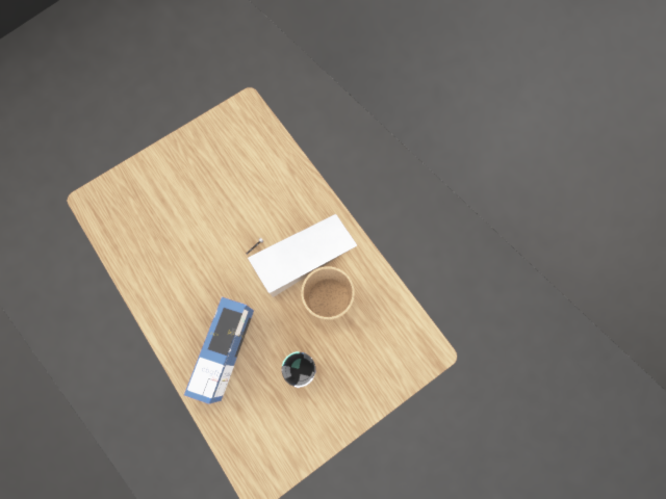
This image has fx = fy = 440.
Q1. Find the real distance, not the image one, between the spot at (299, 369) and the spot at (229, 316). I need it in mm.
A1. 149

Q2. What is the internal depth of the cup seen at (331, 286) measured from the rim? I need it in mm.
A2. 59

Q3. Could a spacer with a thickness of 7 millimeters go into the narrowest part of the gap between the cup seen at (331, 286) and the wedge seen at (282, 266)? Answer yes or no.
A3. Yes.

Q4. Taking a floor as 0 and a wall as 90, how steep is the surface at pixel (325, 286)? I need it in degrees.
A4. 1

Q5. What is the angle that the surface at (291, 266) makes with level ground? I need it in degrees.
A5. 15

